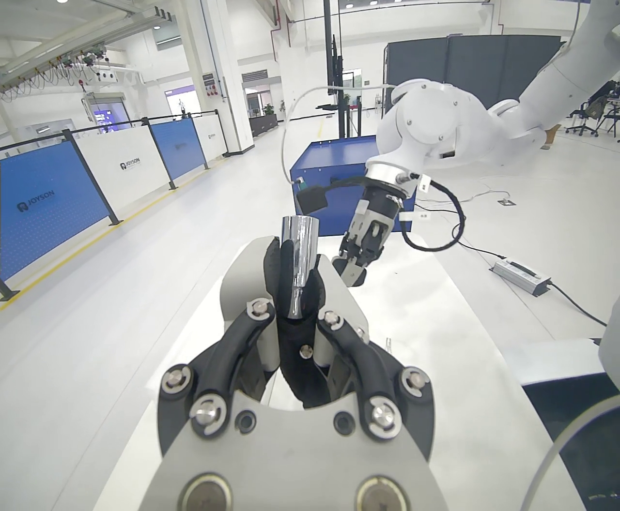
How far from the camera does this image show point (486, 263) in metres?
1.492

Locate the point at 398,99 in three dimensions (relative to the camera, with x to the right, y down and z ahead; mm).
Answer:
(140, -221, 309)

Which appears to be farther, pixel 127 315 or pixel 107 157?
pixel 107 157

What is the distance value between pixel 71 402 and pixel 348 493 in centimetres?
160.7

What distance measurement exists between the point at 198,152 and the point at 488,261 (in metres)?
5.450

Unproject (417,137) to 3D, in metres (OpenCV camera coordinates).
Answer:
(0.148, -0.151, 0.278)

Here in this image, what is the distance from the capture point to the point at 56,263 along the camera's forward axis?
2.335 meters

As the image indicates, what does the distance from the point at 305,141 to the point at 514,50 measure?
13.766 ft

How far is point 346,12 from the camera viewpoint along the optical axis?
533.5cm

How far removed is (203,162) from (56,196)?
3249mm

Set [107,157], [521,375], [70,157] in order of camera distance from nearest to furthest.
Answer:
[521,375], [70,157], [107,157]

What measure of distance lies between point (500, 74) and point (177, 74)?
6907mm

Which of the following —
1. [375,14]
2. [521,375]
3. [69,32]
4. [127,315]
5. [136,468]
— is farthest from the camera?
[375,14]

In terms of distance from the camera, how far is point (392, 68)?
116.52 inches

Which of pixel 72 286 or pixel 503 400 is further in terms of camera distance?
pixel 72 286

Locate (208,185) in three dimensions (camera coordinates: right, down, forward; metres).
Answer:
(-1.571, -1.338, 4.089)

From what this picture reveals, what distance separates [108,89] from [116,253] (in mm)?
5732

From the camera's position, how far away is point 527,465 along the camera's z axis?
0.245m

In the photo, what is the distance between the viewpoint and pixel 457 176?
2.890 metres

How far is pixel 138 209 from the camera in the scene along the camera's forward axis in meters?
3.484

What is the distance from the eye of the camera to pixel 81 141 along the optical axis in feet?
8.589

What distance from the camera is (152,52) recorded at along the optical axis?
18.006ft

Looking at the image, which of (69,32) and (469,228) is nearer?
(469,228)
